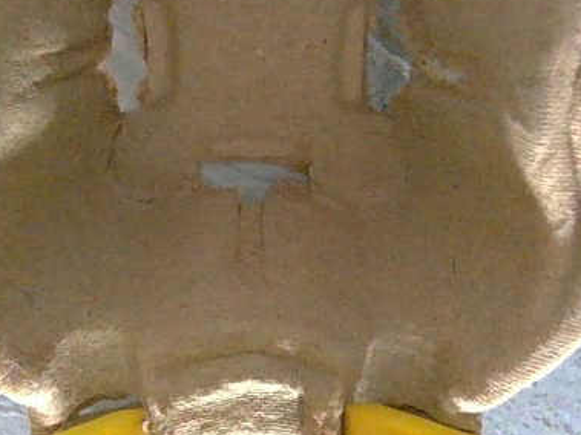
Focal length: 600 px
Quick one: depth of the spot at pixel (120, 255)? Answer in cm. 9.8 cm
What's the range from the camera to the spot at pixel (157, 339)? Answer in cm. 8.9 cm
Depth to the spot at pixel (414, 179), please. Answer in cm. 10.3 cm
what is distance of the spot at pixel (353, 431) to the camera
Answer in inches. 3.4 in
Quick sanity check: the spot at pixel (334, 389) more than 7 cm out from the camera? Yes
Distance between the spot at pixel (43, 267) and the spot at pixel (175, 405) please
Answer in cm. 2.9 cm
